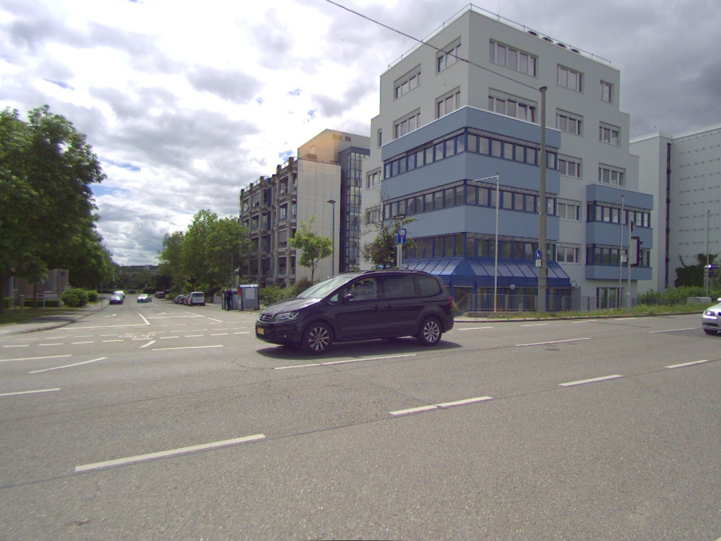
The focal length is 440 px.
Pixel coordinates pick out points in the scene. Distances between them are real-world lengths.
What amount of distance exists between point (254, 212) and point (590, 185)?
52.3 m

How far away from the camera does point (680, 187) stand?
177 feet

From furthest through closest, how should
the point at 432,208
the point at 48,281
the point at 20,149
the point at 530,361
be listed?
the point at 48,281 → the point at 432,208 → the point at 20,149 → the point at 530,361

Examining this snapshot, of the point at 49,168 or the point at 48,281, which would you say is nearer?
the point at 49,168

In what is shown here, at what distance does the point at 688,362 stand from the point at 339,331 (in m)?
6.48

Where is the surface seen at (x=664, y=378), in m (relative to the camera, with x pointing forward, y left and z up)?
(6.89, -4.69, -1.59)

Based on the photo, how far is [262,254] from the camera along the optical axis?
69.3 metres

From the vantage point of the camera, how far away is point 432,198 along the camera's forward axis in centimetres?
3524

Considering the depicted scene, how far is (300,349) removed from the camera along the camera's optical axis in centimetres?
920

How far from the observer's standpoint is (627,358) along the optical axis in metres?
8.43

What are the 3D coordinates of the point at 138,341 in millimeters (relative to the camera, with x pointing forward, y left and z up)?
(10777, 5436, -1671)

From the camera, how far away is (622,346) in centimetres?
1010

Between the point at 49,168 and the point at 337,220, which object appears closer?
the point at 49,168

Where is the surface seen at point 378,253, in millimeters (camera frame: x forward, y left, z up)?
(25447, -1010, 948)

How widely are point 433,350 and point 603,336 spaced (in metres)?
5.49

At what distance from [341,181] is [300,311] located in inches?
2202

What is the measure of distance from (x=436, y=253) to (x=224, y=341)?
25923mm

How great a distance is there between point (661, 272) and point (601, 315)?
45.6m

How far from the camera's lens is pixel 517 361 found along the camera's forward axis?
316 inches

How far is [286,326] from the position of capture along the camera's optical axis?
9391 mm

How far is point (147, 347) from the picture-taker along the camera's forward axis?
9.53 m

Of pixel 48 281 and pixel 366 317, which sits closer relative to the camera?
pixel 366 317

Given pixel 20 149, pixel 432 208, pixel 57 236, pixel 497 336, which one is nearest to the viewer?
pixel 497 336
